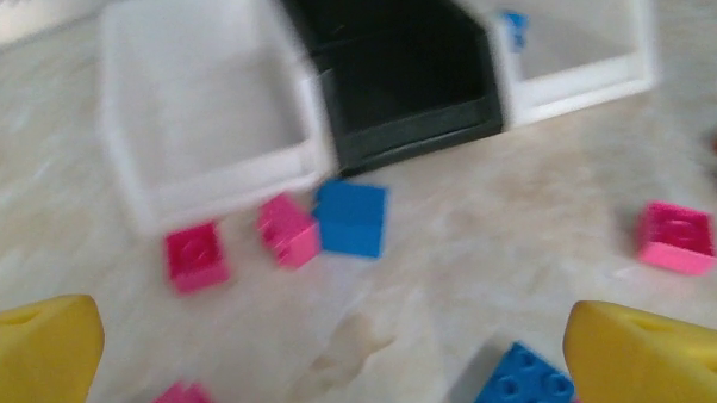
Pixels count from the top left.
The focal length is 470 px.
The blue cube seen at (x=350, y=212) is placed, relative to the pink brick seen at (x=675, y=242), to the left in this shot.
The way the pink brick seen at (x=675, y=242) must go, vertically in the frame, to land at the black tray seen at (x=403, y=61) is up.
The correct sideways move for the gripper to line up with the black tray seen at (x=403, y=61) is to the right.
